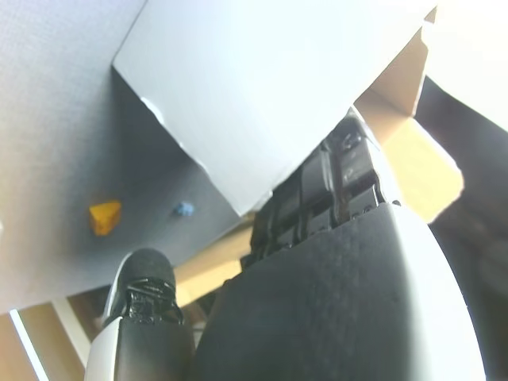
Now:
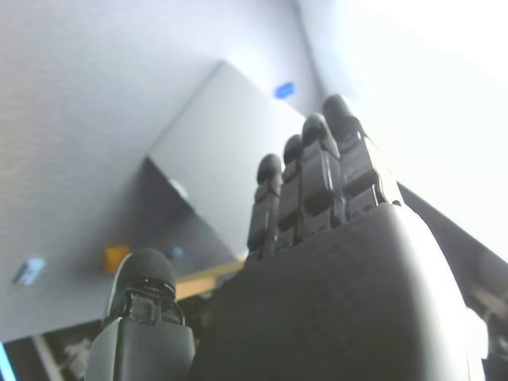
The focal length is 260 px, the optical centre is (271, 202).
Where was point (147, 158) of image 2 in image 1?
[113, 69]
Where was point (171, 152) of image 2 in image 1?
[141, 54]
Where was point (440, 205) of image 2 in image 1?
out of view
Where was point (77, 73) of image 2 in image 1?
out of view
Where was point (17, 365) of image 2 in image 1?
[36, 331]
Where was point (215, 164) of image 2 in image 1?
[206, 62]
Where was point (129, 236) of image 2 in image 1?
[118, 190]
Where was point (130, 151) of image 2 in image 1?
[82, 58]
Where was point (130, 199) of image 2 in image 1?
[104, 139]
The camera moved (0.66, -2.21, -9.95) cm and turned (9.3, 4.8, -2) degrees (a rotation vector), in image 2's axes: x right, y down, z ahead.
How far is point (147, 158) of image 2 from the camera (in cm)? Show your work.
Match in image 1: (113, 69)
Lens distortion: small
Without the rotation = (113, 69) rotated by (-9.3, -4.8, 2) degrees = (98, 108)
Shift in y = 108 - 158 = -50 px
Pixels from centre = 108 - 202 = -94 px
Depth = (focal length · move down - pixels from centre · move ahead) / shift = (260 · (-2.21) - (-94) · (-9.95)) / (-50) = (-574.6 - 935.3) / (-50) = -1509.9 / (-50) = 30.2 cm
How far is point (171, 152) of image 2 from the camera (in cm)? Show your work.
Match in image 1: (141, 54)
Lens distortion: small
Without the rotation = (141, 54) rotated by (-9.3, -4.8, 2) degrees = (128, 96)
Shift in y = 96 - 152 = -56 px
Pixels from centre = 96 - 202 = -106 px
Depth = (focal length · move down - pixels from centre · move ahead) / shift = (260 · (-2.21) - (-106) · (-9.95)) / (-56) = (-574.6 - 1054.7) / (-56) = -1629.3 / (-56) = 29.1 cm
